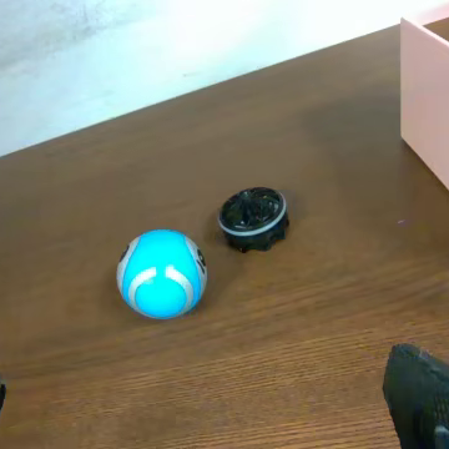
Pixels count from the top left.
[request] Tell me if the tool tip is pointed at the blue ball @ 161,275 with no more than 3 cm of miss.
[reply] no
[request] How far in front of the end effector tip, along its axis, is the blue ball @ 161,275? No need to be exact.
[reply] About 14 cm, forward only.
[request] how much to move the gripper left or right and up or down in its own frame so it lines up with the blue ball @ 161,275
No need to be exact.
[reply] Move 2 cm left and 7 cm down.
